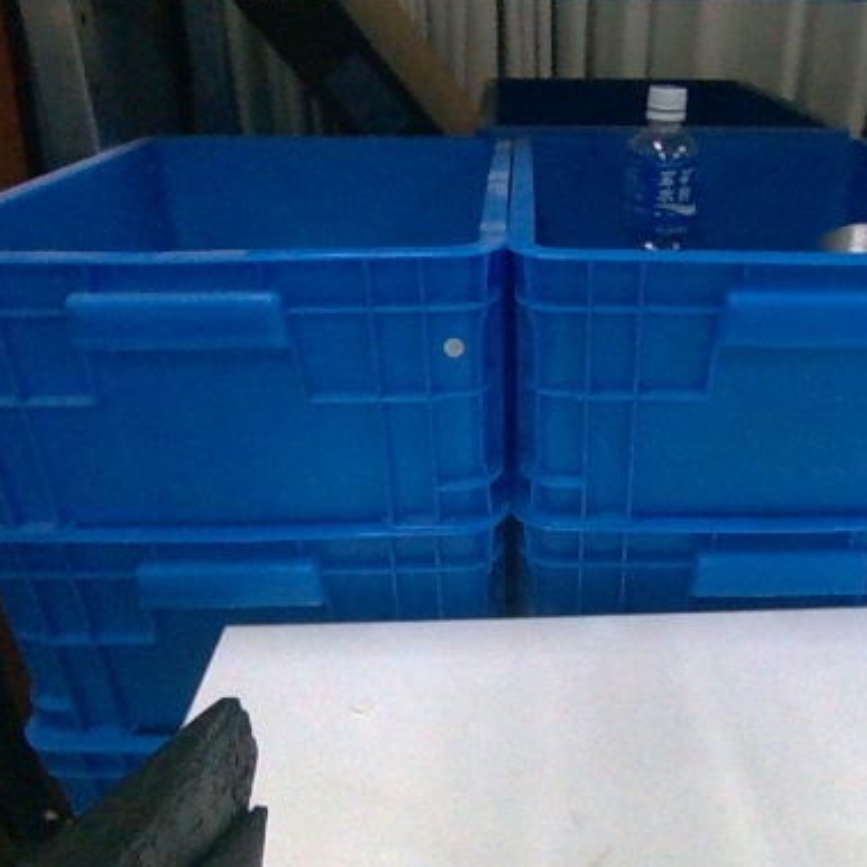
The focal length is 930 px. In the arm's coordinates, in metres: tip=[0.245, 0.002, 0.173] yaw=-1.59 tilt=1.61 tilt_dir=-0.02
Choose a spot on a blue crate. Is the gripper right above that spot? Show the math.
Blue crate: at (179, 330)
Going straight down, the gripper lands: below the image
Offset right in the image ≈ -0.189 m
Offset up in the image ≈ 0.356 m
Image right, in the arm's axes = (cos(yaw), sin(yaw)) = (cos(-1.59), sin(-1.59)) = (-0.019, -1.000)
Image up, in the arm's axes = (-sin(yaw), cos(yaw)) = (1.000, -0.019)
Move = offset right × image right + offset up × image up = -0.189 × (-0.019, -1.000) + 0.356 × (1.000, -0.019) = (0.360, 0.182) m
Target = tip + move = (0.245, 0.002) + (0.360, 0.182) = (0.605, 0.184) m
Distance to move = √(0.360² + 0.182²) = 0.403 m
Lined up (within 0.02 m)? 0.403 ≥ 0.02, so no
